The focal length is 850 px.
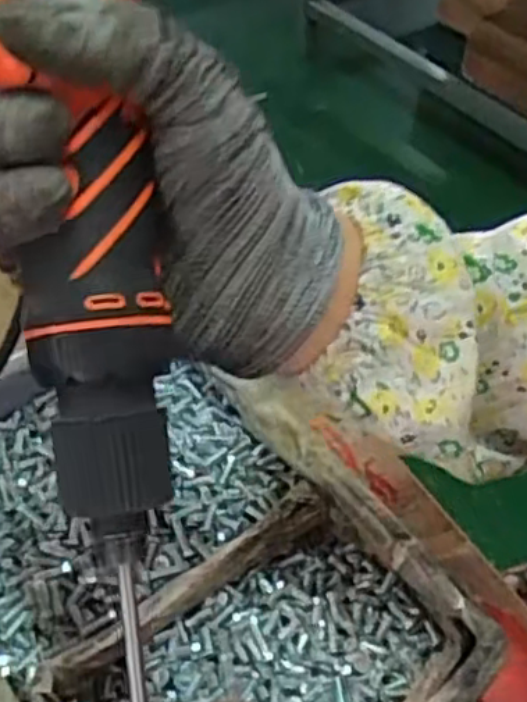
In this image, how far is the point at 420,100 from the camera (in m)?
2.035

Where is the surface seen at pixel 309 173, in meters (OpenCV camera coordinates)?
(0.100, -0.393, 1.900)

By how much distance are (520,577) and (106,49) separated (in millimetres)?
428

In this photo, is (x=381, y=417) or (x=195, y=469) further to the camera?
(x=195, y=469)

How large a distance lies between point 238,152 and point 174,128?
0.018 m

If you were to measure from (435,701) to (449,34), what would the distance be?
2.060 meters

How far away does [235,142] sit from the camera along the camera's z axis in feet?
0.738

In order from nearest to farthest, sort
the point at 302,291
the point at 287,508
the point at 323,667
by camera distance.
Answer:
the point at 302,291
the point at 323,667
the point at 287,508

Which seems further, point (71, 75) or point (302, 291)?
point (302, 291)

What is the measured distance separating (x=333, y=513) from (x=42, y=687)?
14.5 cm

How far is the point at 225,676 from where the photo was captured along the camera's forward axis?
0.342 m

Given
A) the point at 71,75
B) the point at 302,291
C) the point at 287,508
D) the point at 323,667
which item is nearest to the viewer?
the point at 71,75

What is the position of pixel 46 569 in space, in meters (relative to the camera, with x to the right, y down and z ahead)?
(-0.094, 0.094, 0.361)

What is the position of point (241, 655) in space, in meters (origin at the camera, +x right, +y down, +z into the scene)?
(-0.009, 0.126, 0.347)

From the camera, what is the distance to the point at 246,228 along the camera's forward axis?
0.235m

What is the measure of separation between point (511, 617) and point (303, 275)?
0.727 ft

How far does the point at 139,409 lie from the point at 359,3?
6.847ft

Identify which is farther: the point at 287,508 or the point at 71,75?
the point at 287,508

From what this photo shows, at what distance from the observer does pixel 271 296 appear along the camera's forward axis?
24.8cm

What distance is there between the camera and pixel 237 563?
14.29 inches

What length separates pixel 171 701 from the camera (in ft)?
1.102

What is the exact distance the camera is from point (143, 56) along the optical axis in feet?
0.684

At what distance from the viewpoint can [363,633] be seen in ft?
1.170
